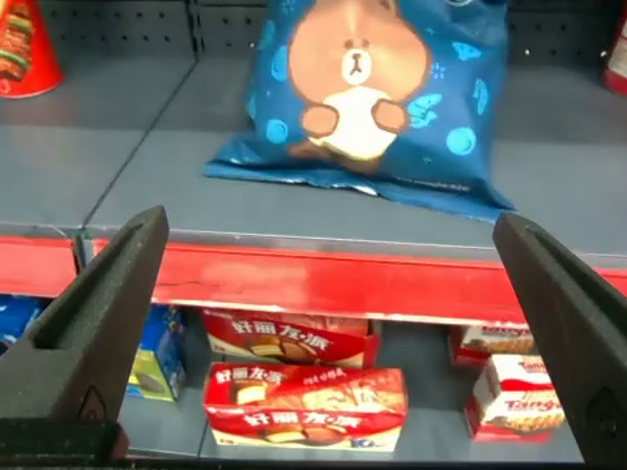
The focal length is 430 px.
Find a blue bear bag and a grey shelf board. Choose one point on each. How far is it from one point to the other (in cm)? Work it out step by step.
Blue bear bag: at (379, 71), depth ≈ 27.1 cm
Grey shelf board: at (594, 175), depth ≈ 31.0 cm
Difference in the image plane ≈ 17.2 cm
Depth difference = 31.0 − 27.1 = 3.9 cm
Total distance = √(difference in the image plane² + depth difference²) = √(17.2² + 3.9²) = 17.6 cm
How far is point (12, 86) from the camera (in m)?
0.404
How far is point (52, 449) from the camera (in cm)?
5.8
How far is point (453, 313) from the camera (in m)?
0.262
